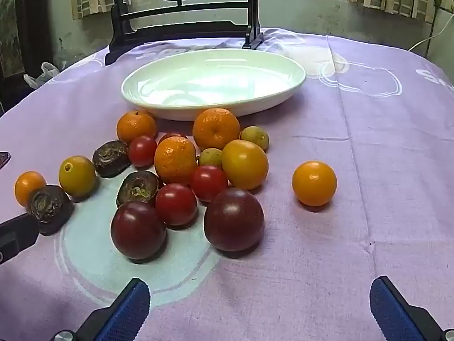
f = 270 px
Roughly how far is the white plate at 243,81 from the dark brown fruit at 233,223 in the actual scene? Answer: roughly 28.9 centimetres
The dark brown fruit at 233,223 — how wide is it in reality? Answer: roughly 3.8 centimetres
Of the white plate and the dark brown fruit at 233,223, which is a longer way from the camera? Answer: the white plate
